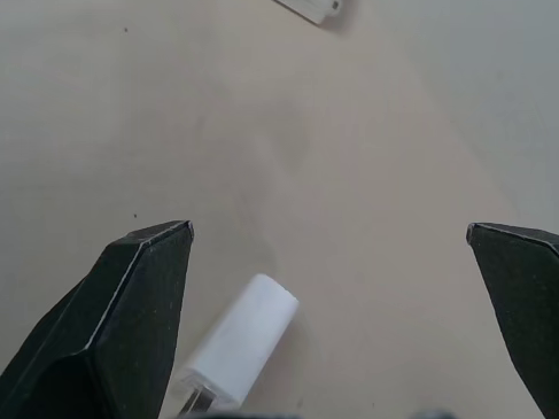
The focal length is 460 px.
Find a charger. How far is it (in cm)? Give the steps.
Pixel: (241, 338)
Opposite edges: (208, 334), (259, 373)
Apparent size = √((259 - 208)² + (373 - 334)²) = 64 px
Physical size ≈ 2.5 cm
Depth = focal length · physical size / apparent size = 460 · 2.5 / 64 = 18.0 cm
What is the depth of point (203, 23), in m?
0.278
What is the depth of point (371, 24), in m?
0.348
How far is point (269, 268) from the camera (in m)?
0.222
